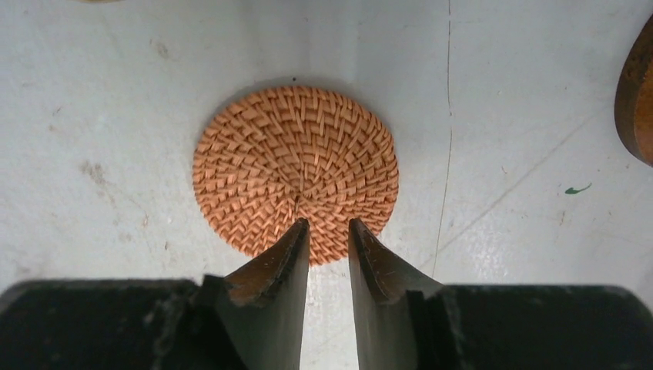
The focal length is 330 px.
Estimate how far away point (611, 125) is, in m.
0.150
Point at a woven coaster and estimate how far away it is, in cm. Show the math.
Location: (296, 159)
Endpoints: (194, 159), (397, 188)
Apparent span = sqrt((397 - 194)^2 + (188 - 159)^2) = 205 px
Real span: about 9.4 cm
Depth = focal length * real span / apparent span = 330 * 9.4 / 205 = 15.1 cm
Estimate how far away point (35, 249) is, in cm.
17.8
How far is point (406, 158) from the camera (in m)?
0.156
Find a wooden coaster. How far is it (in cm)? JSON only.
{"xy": [633, 100], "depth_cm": 13.6}
